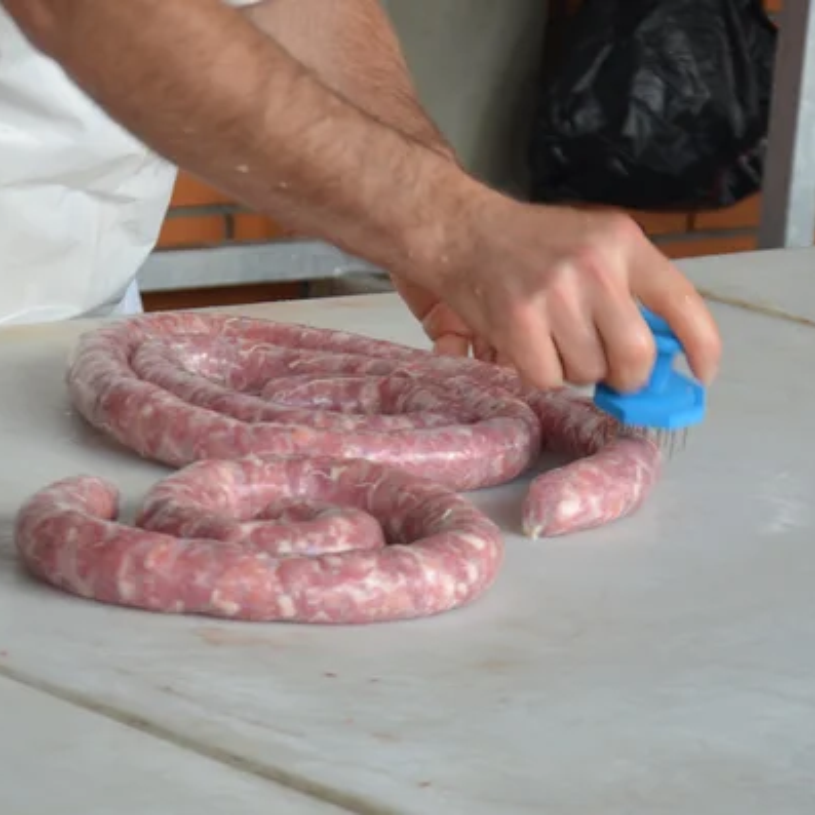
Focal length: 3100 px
> What's the depth of the blue plastic tool in this frame? Roughly is fine.
~1.7 meters
